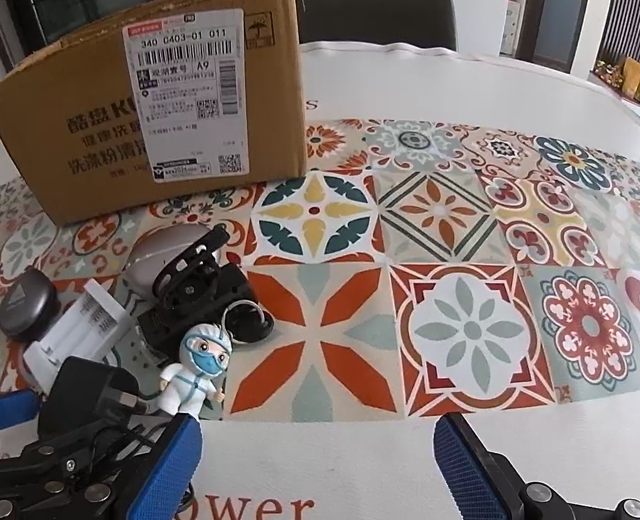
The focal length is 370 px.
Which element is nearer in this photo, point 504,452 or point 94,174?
point 504,452

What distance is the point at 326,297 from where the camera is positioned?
21.7 cm

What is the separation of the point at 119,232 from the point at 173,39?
0.516 feet

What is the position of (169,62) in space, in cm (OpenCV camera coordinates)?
(-9.2, -12.8, 19.5)

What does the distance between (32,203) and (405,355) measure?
414mm

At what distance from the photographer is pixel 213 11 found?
0.175 meters

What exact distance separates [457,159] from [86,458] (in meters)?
0.342

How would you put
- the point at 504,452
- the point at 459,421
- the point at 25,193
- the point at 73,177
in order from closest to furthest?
1. the point at 459,421
2. the point at 504,452
3. the point at 73,177
4. the point at 25,193

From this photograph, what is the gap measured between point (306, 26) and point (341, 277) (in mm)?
686

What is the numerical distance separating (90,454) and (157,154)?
204 mm

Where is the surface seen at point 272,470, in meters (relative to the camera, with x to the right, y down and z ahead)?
(-0.023, 0.099, 0.153)

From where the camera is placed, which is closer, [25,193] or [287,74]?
[287,74]

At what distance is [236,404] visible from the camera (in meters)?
0.176

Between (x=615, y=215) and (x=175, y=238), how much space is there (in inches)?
14.71

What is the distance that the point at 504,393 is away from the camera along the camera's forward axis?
0.171m

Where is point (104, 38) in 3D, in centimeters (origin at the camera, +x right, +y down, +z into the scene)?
(-12.9, -14.4, 17.0)

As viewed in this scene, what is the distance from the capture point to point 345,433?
0.164 m

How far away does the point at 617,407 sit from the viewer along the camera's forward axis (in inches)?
6.18

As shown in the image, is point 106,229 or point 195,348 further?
point 106,229

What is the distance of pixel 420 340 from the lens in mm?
195

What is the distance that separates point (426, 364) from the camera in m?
0.186

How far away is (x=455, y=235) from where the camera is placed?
0.246 m

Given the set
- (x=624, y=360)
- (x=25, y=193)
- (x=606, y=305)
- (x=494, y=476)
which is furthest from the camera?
(x=25, y=193)
